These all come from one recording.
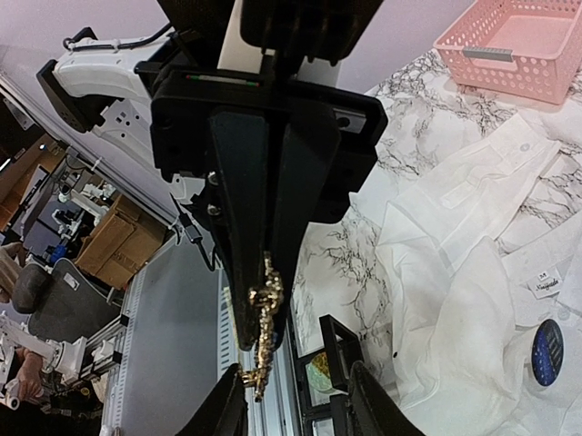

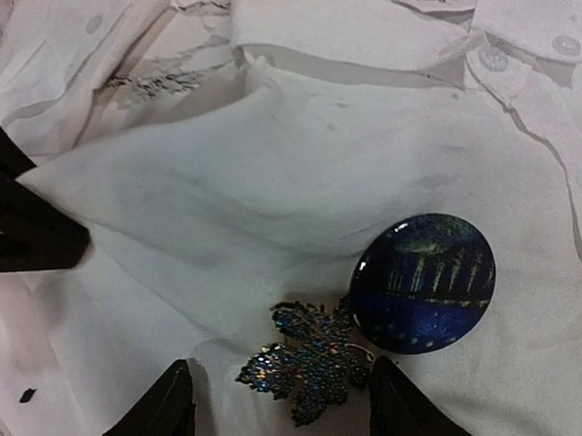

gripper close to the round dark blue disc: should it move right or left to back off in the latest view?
Left.

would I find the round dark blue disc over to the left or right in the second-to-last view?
Right.

